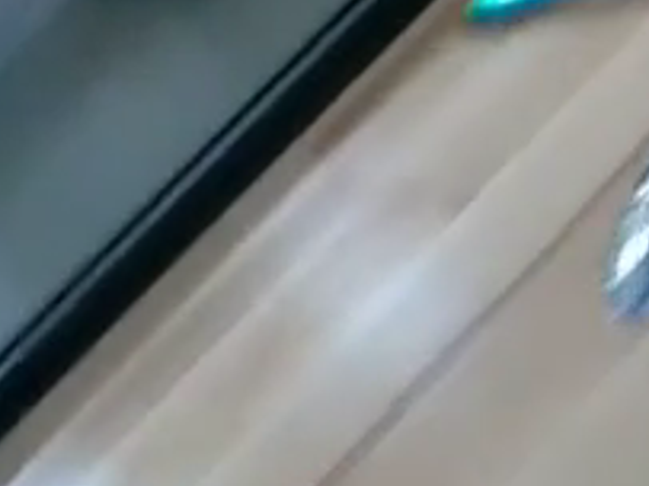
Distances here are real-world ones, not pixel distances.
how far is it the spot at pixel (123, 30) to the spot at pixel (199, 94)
1.5 feet.
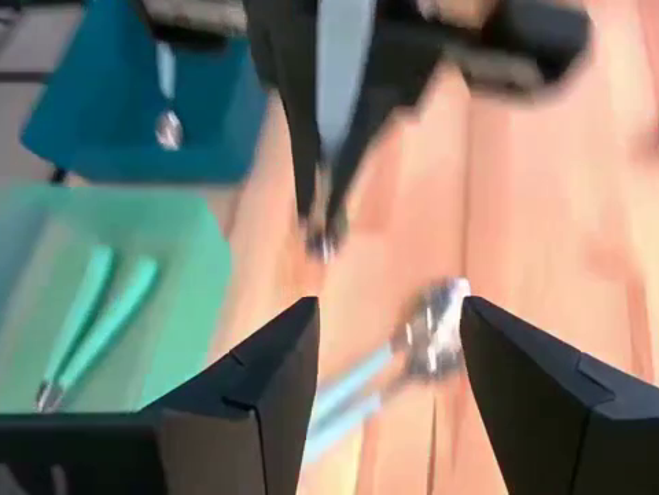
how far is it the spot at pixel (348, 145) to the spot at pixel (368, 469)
0.7 feet.
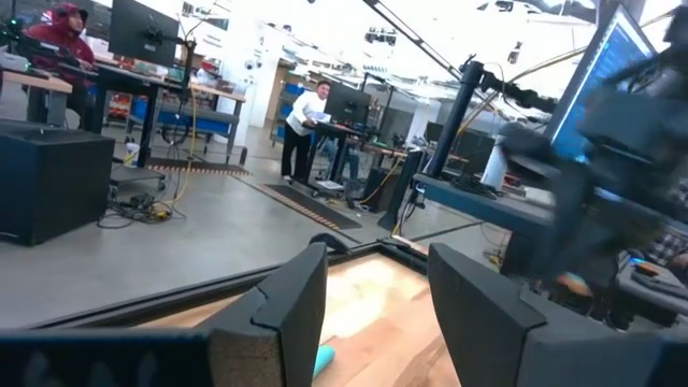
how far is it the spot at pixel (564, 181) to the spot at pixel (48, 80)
8.9 feet.
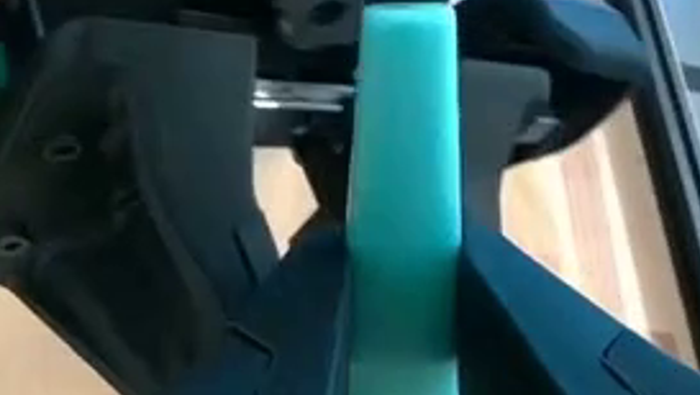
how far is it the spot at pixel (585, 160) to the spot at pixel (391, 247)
1.1 feet.
